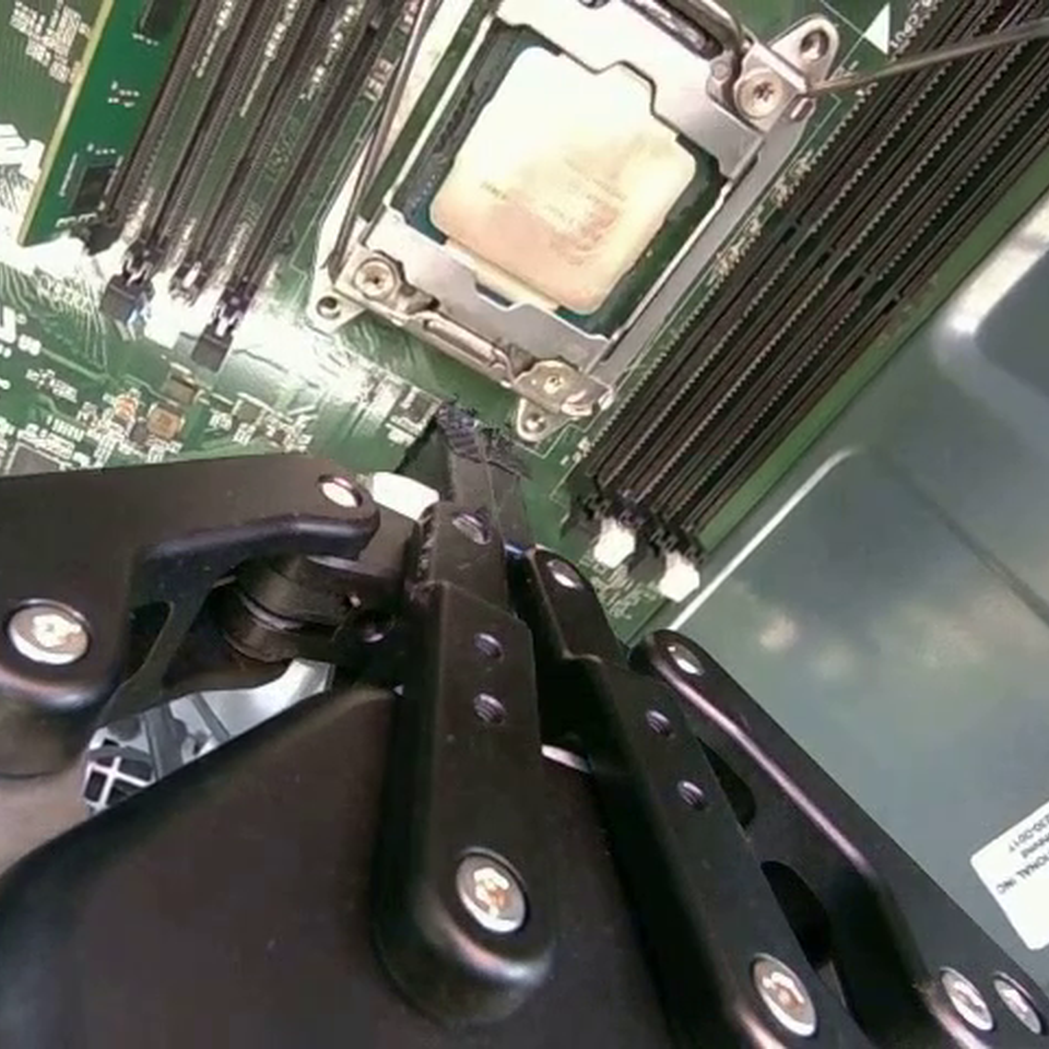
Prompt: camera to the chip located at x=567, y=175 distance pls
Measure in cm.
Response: About 17.2cm.

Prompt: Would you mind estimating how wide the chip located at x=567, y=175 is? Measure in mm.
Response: About 42mm.

